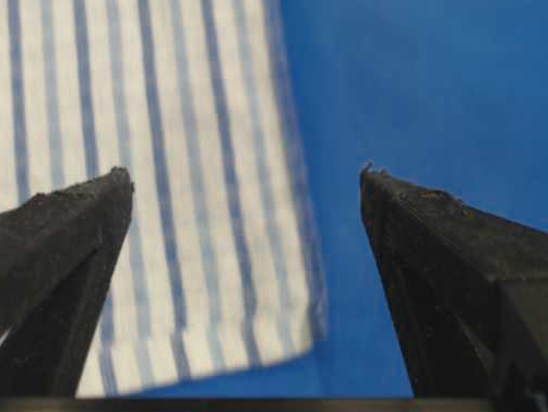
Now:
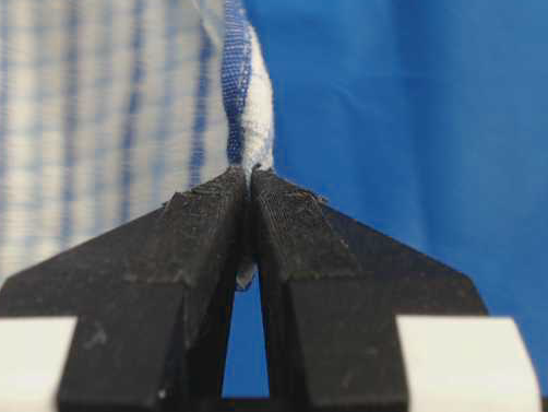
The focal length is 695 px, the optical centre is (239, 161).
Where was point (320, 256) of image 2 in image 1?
on the gripper
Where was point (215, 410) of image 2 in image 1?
on the gripper
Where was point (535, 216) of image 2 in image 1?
hidden
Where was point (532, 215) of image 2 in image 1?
hidden
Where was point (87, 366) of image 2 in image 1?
on the gripper
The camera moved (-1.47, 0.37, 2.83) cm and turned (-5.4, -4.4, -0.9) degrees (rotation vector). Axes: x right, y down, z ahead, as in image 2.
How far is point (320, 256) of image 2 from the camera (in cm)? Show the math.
Match in image 1: it moves with the camera, so can't triangulate
Depth by eye ≈ 10.2 cm
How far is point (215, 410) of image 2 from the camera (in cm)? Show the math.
Match in image 1: it moves with the camera, so can't triangulate
Depth by eye ≈ 7.7 cm
